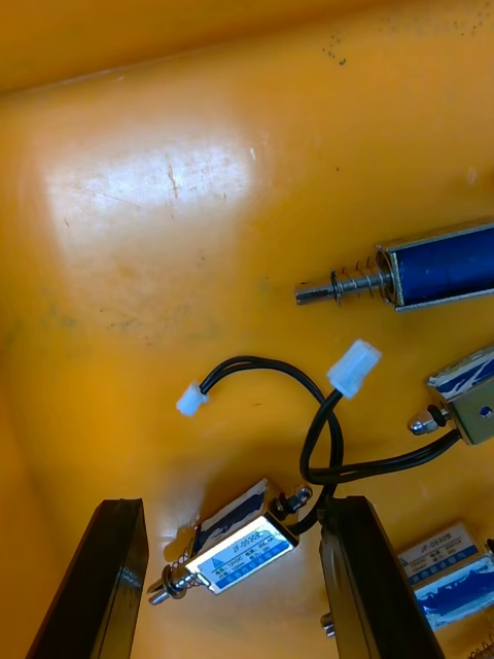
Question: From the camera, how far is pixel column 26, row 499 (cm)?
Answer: Estimated at 12.5 centimeters.

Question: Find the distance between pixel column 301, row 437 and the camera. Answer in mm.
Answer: 114 millimeters from the camera.

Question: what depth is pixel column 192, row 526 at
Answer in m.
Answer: Its depth is about 0.124 meters.

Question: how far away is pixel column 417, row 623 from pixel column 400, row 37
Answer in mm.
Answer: About 116 millimeters apart.

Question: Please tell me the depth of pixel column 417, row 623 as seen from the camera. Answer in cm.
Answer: The camera is 6.6 centimeters from pixel column 417, row 623.

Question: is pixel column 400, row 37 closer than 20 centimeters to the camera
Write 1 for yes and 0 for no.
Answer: 1

